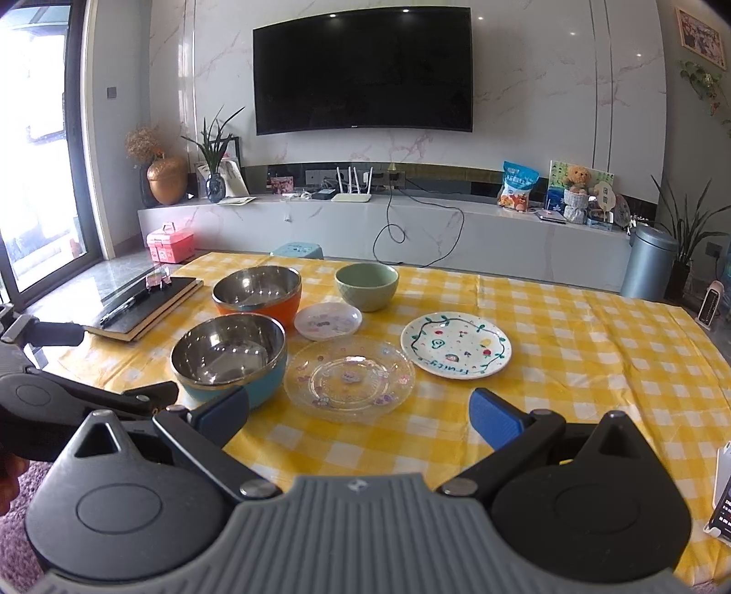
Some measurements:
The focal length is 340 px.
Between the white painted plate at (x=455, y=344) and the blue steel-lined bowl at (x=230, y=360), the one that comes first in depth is the blue steel-lined bowl.
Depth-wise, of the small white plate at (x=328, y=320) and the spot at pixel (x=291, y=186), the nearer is the small white plate at (x=328, y=320).
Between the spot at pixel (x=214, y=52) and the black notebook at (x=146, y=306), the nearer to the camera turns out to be the black notebook at (x=146, y=306).
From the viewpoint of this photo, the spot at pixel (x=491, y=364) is 384 millimeters away.
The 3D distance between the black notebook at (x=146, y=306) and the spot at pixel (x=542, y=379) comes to 604 millimeters.
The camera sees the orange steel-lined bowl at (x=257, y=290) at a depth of 483 millimeters.
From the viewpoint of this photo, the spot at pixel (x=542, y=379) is 367 millimeters away.
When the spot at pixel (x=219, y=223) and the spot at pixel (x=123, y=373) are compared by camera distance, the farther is the spot at pixel (x=219, y=223).
